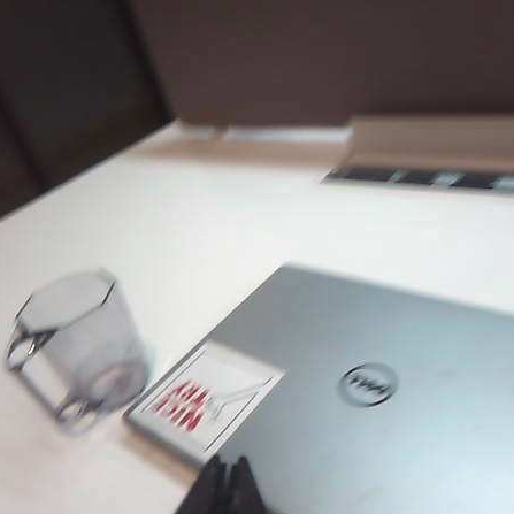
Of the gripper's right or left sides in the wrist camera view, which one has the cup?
left

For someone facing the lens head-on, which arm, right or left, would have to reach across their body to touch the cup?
left

